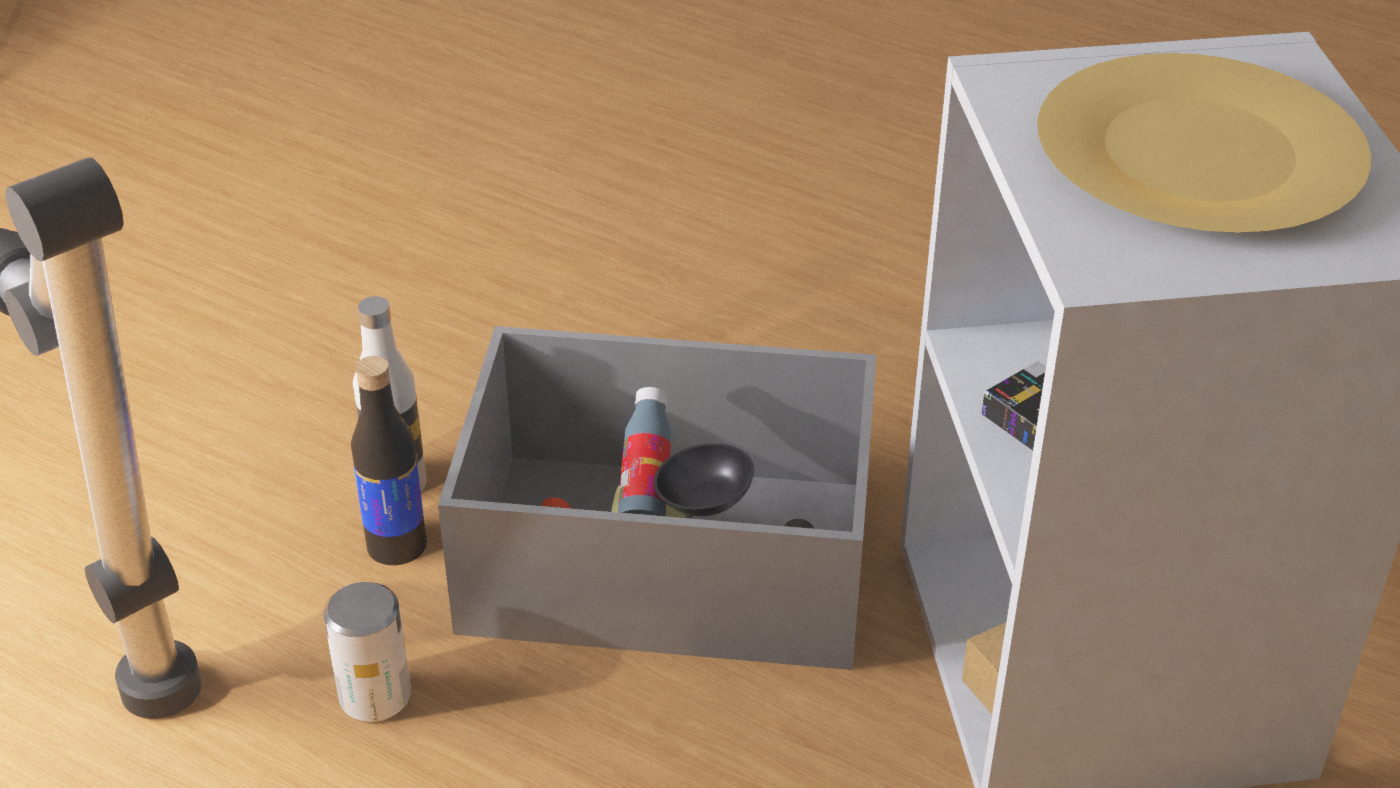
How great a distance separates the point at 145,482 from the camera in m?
1.986

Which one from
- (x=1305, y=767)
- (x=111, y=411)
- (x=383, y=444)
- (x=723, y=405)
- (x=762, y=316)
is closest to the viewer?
(x=111, y=411)

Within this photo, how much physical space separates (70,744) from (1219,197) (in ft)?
3.605

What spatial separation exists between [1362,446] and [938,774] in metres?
0.491

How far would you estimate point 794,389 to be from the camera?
1.908m

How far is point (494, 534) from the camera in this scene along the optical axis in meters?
1.732

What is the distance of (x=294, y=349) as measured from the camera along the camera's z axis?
2.153m

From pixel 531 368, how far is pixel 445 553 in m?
0.253

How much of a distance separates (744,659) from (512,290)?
62.9 cm

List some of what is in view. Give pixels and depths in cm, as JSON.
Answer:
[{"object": "bowl", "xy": [704, 479], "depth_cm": 181.3}, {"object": "can", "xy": [368, 651], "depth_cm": 167.9}]

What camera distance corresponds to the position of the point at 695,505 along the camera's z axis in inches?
70.28

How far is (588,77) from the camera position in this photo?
2601mm

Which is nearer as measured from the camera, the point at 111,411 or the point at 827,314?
the point at 111,411

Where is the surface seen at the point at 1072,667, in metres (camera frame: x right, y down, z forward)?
(0.301, 0.221, 1.552)

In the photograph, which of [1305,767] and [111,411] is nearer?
[111,411]

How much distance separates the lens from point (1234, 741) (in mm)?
1646

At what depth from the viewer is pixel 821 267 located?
2.273 m

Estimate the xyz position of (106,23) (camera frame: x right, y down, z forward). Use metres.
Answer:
(-0.838, -0.523, 2.708)
